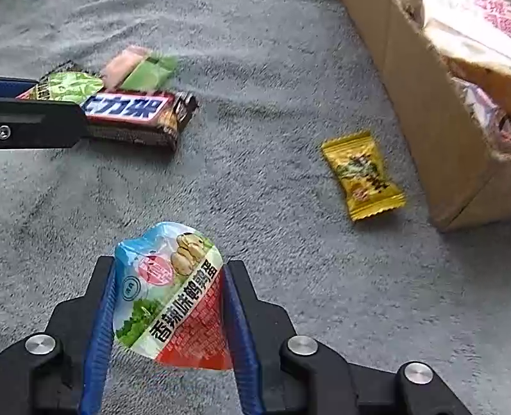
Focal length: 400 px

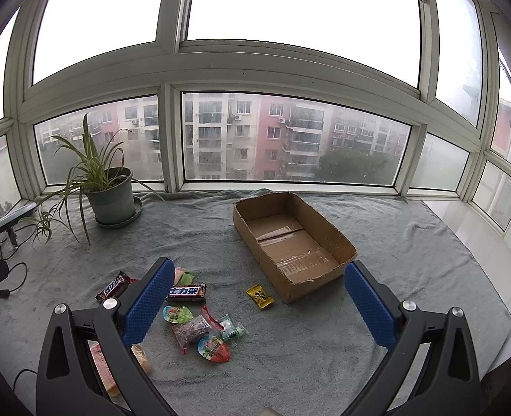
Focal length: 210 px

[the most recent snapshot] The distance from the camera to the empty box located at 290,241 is 46.7 centimeters.
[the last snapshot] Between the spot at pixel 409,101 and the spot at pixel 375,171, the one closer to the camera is the spot at pixel 409,101.
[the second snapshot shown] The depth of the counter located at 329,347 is 25.7 centimeters.
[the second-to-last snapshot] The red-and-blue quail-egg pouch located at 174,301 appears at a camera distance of 10.6 centimeters.
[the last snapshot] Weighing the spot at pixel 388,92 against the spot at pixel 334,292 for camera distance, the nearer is the spot at pixel 334,292.
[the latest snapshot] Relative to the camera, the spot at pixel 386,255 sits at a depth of 43.5 centimeters.
